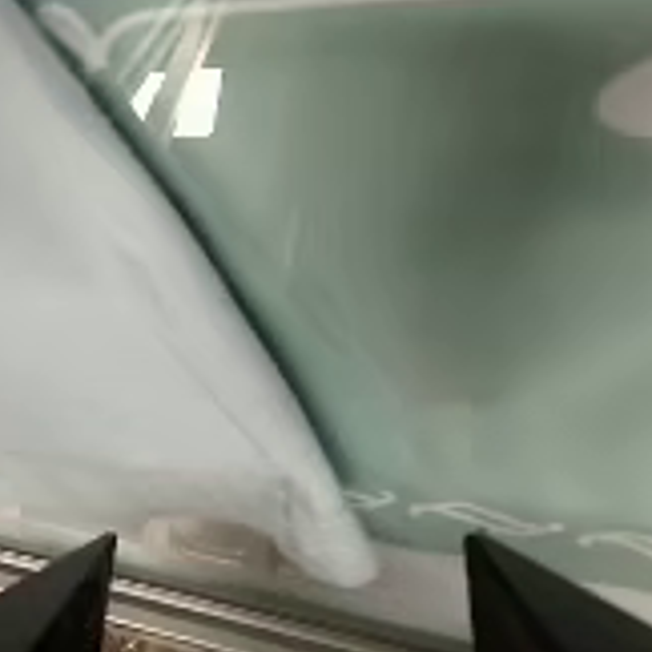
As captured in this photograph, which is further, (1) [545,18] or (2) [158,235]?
(2) [158,235]

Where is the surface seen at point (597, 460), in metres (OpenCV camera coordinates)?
(0.061, 0.031, 0.210)

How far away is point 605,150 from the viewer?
0.145 metres

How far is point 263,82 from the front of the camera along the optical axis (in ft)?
0.503

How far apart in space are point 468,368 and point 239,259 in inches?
2.11

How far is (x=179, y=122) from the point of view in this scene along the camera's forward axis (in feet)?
0.543

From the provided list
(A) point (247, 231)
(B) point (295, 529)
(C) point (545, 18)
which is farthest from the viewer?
(B) point (295, 529)

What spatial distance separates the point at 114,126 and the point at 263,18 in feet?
0.136

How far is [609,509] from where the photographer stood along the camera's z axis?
22.5 centimetres

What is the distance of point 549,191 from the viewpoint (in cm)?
15.4

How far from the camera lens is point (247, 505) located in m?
0.286

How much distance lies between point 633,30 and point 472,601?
4.47 inches

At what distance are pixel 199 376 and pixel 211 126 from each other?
0.084m

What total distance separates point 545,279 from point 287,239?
0.162 ft

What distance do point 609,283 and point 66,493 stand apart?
0.737ft

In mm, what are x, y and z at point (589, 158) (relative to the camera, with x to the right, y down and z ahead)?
(41, -26, 147)

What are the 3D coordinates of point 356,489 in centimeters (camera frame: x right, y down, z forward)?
(0.8, 4.6, 25.6)

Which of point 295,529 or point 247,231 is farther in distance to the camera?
point 295,529

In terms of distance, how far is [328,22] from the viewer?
0.463ft

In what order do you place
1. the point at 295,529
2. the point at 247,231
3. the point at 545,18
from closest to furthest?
the point at 545,18 → the point at 247,231 → the point at 295,529

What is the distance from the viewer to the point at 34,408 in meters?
0.277

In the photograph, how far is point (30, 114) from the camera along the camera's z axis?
175 millimetres

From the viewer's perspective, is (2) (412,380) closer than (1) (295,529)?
Yes
